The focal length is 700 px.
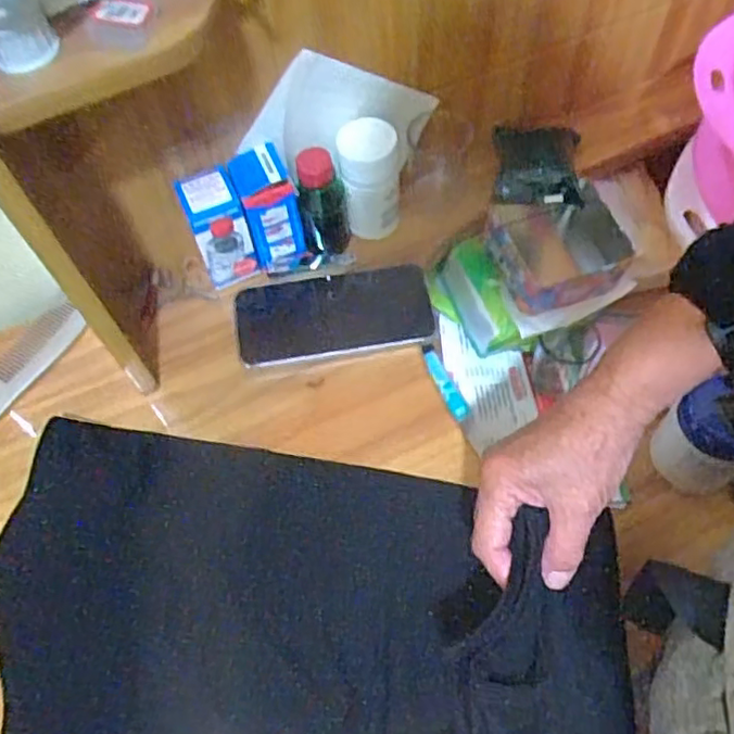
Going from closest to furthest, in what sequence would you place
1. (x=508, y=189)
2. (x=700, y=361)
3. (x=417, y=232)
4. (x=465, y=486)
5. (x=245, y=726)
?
(x=700, y=361), (x=245, y=726), (x=465, y=486), (x=508, y=189), (x=417, y=232)

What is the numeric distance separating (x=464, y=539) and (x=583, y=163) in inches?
14.87

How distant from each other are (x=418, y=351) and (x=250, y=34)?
262 millimetres

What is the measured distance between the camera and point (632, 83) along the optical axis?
0.703 meters

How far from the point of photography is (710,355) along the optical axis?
0.376m

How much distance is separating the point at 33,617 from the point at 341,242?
38.0 cm

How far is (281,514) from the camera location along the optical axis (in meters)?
0.516

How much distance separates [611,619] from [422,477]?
157mm

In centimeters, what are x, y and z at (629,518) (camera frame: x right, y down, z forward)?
(22.5, 13.0, 60.0)

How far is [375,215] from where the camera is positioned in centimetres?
61.2

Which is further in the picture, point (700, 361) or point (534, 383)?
point (534, 383)

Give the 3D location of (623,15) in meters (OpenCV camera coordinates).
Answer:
(0.232, -0.318, 0.633)

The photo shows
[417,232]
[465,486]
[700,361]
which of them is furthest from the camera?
[417,232]

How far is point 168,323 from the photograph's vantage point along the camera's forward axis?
1.956 ft

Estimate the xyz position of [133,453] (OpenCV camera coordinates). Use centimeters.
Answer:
(-17.9, 6.6, 53.4)

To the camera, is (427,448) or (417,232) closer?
(427,448)

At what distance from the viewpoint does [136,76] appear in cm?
35.1

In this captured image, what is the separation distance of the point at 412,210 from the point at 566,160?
15.1cm

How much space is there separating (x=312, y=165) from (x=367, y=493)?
0.254 meters

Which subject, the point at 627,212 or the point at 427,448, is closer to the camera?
the point at 427,448

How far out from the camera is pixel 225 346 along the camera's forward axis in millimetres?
588

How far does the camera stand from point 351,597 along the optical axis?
1.604 ft

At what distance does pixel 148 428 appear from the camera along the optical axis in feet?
1.781
